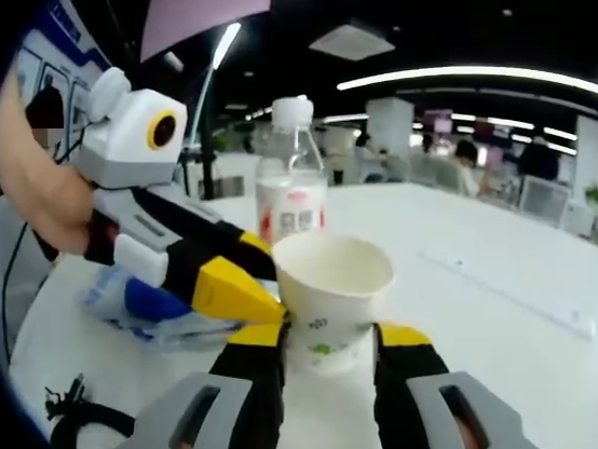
**Question:** Estimate how far from the lens pixel column 188, row 134 is. In cm, please. Roughly is fine.
**Answer:** 54

**Question:** From where the camera is, is pixel column 361, row 201 the more distant one compared to pixel column 354, row 332?
**Answer:** Yes.

**Question:** How much distance lies between pixel column 354, row 332 and pixel column 511, row 175, point to point? In cm, please. Roughly is fine.
**Answer:** 331

**Question:** Find the distance between pixel column 511, row 175 and the camera. In cm, please. Roughly is fine.
**Answer:** 194

**Question:** Please determine whether pixel column 299, row 155 is closer to the camera than pixel column 515, row 257.
**Answer:** Yes.

**Question:** Depth to pixel column 457, row 80, please. In cm, please. Roughly is fine.
**Answer:** 317

**Question:** Please give distance of pixel column 188, row 134 from pixel column 299, row 155. In cm, please. Roughly is fine.
**Answer:** 53

